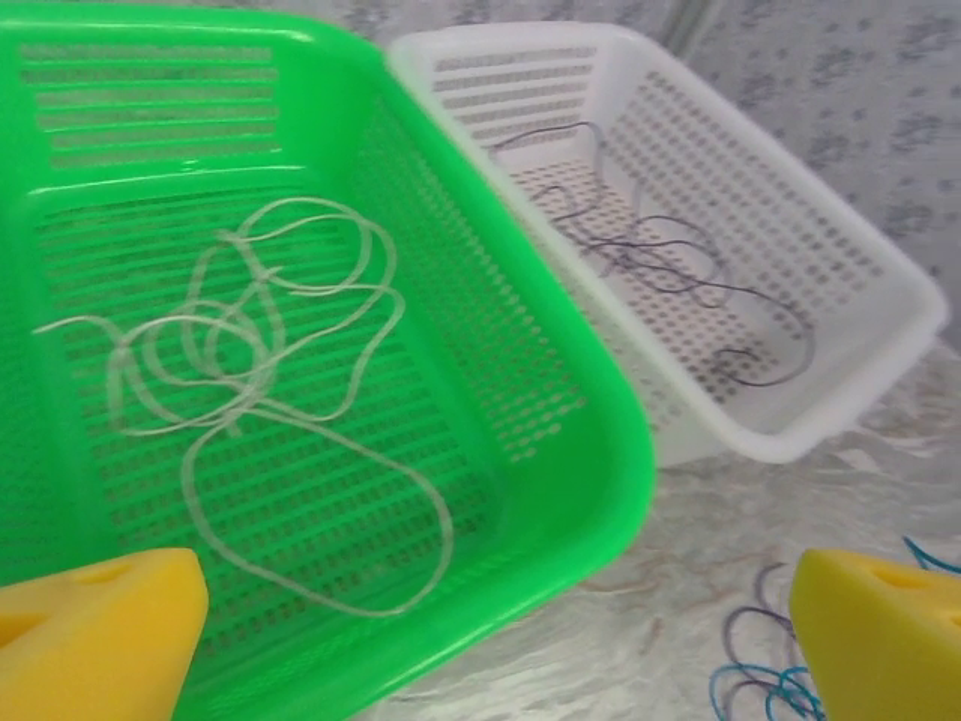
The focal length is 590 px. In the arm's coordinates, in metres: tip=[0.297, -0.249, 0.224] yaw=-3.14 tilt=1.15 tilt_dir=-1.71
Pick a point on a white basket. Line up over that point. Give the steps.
White basket: at (491, 81)
Spot straight below the gripper: (385, 699)
Offset right in the image: about 0.033 m
Offset up in the image: about 0.412 m
Image right, in the arm's axes = (cos(yaw), sin(yaw)) = (cos(-3.14), sin(-3.14)) = (-1.000, -0.002)
Image up, in the arm's axes = (-sin(yaw), cos(yaw)) = (0.002, -1.000)
Move = offset right * image right + offset up * image up = 0.033 * (-1.000, -0.002) + 0.412 * (0.002, -1.000) = (-0.032, -0.412) m
Target = tip + move = (0.297, -0.249) + (-0.032, -0.412) = (0.265, -0.661) m
Distance to move = sqrt((-0.032)^2 + (-0.412)^2) = 0.413 m
Lined up already (within 0.02 m)? 0.413 >= 0.02, so no
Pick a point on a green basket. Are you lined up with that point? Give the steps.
Green basket: at (158, 123)
Spot straight below the gripper: (385, 699)
Offset right in the image: about -0.173 m
Offset up in the image: about 0.311 m
Image right, in the arm's axes = (cos(yaw), sin(yaw)) = (cos(-3.14), sin(-3.14)) = (-1.000, -0.002)
Image up, in the arm's axes = (-sin(yaw), cos(yaw)) = (0.002, -1.000)
Move = offset right * image right + offset up * image up = -0.173 * (-1.000, -0.002) + 0.311 * (0.002, -1.000) = (0.174, -0.311) m
Target = tip + move = (0.297, -0.249) + (0.174, -0.311) = (0.471, -0.560) m
Distance to move = sqrt(0.174^2 + (-0.311)^2) = 0.356 m
Lined up (within 0.02 m)? 0.356 >= 0.02, so no
